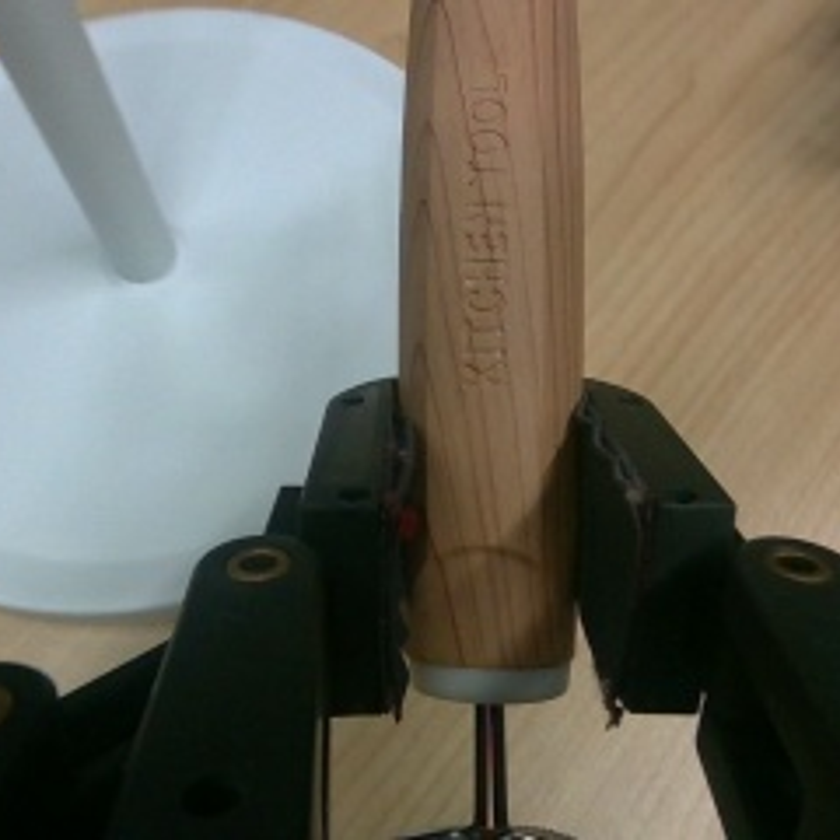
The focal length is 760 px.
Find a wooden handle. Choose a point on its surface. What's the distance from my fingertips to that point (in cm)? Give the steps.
Where the fingertips would meet: at (480, 434), depth ≈ 11.2 cm
Wooden handle: at (491, 131), depth ≈ 9.7 cm
Forward = object depth - fingertip depth = 9.7 - 11.2 = -1.5 cm
Right of the fingertips ≈ 0.0 cm
Down from the fingertips ≈ -3.9 cm
Distance = sqrt(forward^2 + right^2 + down^2) = sqrt((-1.5)^2 + 0.0^2 + (-3.9)^2) = 4.2 cm
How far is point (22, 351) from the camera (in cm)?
21.3
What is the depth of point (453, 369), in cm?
9.5
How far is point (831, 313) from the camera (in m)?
0.23
